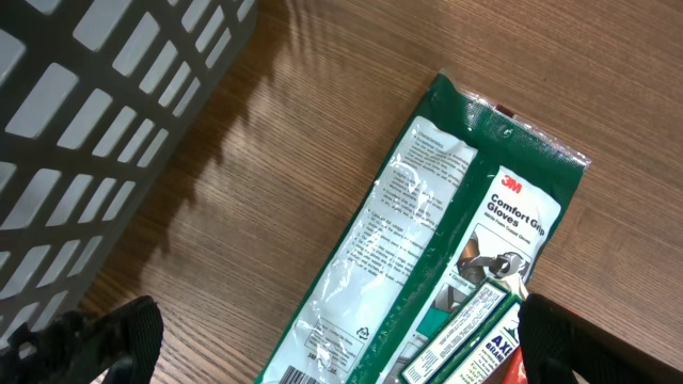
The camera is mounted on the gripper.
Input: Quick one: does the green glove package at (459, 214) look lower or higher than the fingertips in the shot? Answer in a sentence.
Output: In the shot, the green glove package at (459, 214) appears higher than the fingertips.
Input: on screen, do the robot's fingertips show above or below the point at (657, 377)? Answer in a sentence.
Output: In the picture, the robot's fingertips are above the point at (657, 377).
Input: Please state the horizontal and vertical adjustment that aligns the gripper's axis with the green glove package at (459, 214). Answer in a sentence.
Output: Aligning the claw with the green glove package at (459, 214) in the gripper's own frame takes 0.08 metres right and 0.05 metres down.
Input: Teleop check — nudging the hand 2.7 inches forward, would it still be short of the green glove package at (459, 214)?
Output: yes
